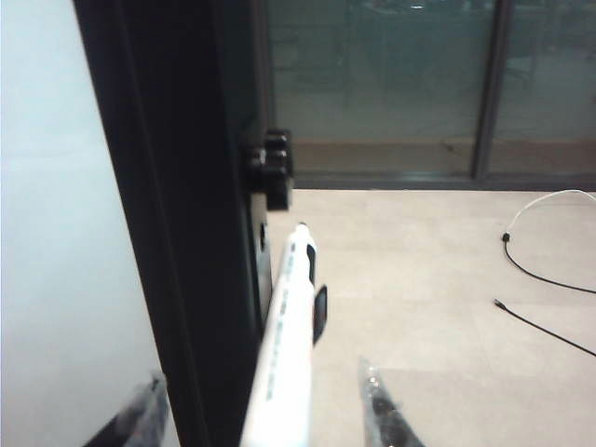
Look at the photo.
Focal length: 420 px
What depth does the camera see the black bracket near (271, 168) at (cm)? I'd estimate 10.5 cm.
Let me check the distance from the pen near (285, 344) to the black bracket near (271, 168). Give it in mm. It's about 48 mm.
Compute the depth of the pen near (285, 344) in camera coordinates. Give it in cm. About 11.5 cm.
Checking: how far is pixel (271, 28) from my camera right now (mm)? Pixel (271, 28) sits about 1852 mm away.
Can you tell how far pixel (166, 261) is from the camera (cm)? Pixel (166, 261) sits about 11.3 cm away.
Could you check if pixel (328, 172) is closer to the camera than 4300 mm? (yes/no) Yes.
